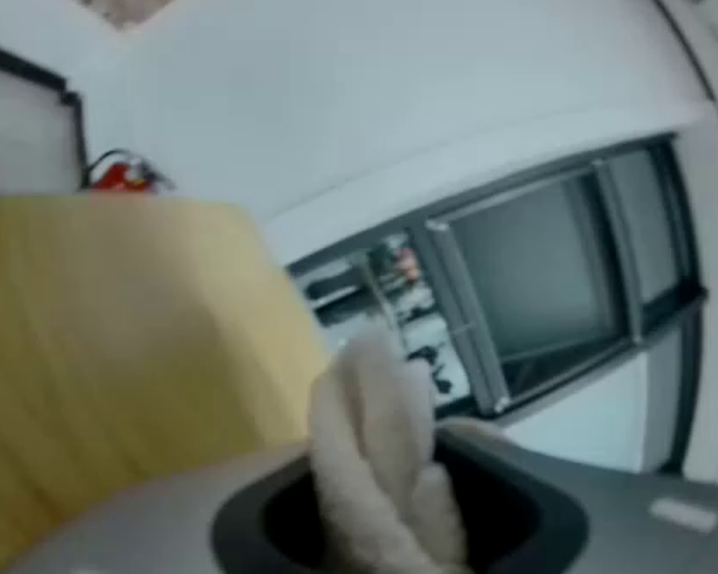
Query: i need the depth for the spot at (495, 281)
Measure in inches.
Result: 44.0 inches
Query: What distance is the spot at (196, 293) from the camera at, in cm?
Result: 24.5 centimetres
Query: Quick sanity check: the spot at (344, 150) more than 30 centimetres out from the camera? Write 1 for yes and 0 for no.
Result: 1
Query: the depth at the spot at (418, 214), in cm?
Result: 91.1 centimetres
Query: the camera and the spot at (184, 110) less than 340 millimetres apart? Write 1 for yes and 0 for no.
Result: 0
